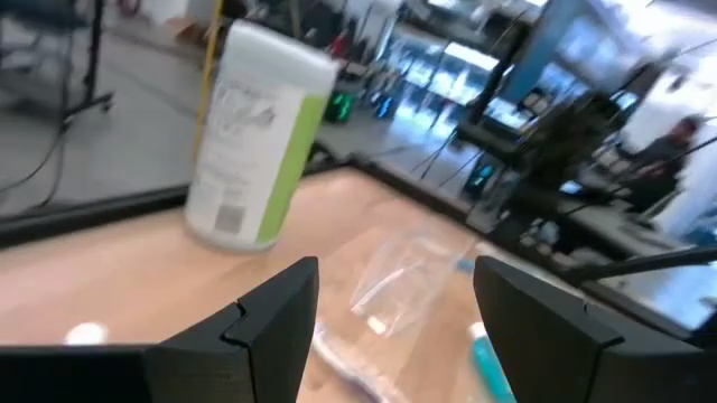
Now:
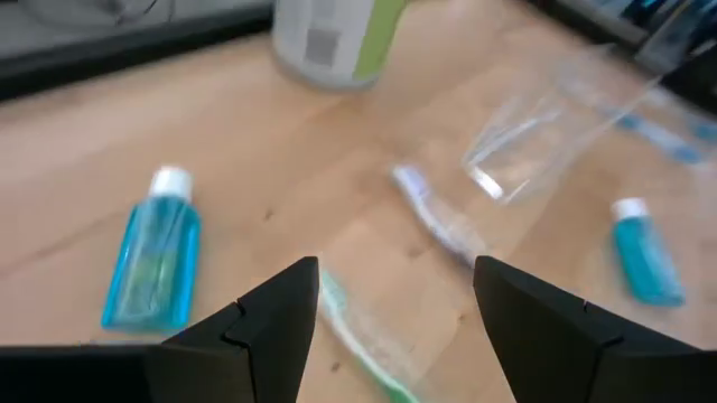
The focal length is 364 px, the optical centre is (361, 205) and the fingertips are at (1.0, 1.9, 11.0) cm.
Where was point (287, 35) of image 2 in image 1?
[199, 209]
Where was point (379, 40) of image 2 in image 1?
[276, 213]
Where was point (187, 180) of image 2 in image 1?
[108, 330]
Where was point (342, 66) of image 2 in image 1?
[246, 233]
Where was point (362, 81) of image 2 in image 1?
[263, 245]
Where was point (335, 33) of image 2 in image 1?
[242, 207]
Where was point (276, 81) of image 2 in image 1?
[185, 246]
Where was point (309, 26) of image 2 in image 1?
[220, 201]
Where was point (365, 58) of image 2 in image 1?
[266, 227]
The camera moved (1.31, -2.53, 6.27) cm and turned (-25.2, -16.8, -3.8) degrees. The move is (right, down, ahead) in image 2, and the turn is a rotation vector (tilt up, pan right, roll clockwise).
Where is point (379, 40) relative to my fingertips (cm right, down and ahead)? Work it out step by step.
Same point in image 1: (276, 213)
Lens distortion: small
With the camera's turn undone = (276, 213) rotated by (25.2, 16.8, 3.8) degrees = (388, 42)
Shift in x = 388 − 379 = 9 px, too small to triangulate
Estimated depth ≈ 29.9 cm
Right of the camera = (x − centre x) × depth / focal length = (379 − 361) × 29.9 / 364 = 1.5 cm
Down from the camera = (y − centre y) × depth / focal length = (40 − 205) × 29.9 / 364 = -13.6 cm
From the fingertips = (right, down, depth) − fingertips = (1.5, -13.6, 29.9) − (1.0, 1.9, 11.0) = (0.5, -15.5, 18.9) cm
Between the fingers? no
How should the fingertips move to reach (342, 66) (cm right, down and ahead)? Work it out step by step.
Same point in image 1: (246, 233)
Lens distortion: small
With the camera's turn undone = (246, 233) rotated by (25.2, 16.8, 3.8) degrees = (358, 64)
Shift in x = 358 − 342 = 16 px
Pixels from centre = 358 − 361 = -3 px
Depth = (focal length × move right − pixels from centre × move ahead) / shift = (364 × 1.31 − (-3) × 6.27) / 16 = (476.84 − (-18.81)) / 16 = 495.65 / 16 = 31.0 cm
Right of the camera = (x − centre x) × depth / focal length = (342 − 361) × 31.0 / 364 = -1.6 cm
Down from the camera = (y − centre y) × depth / focal length = (66 − 205) × 31.0 / 364 = -11.8 cm
From the fingertips = (right, down, depth) − fingertips = (-1.6, -11.8, 31.0) − (1.0, 1.9, 11.0) = (-2.6, -13.7, 20.0) cm
Between the fingers? no
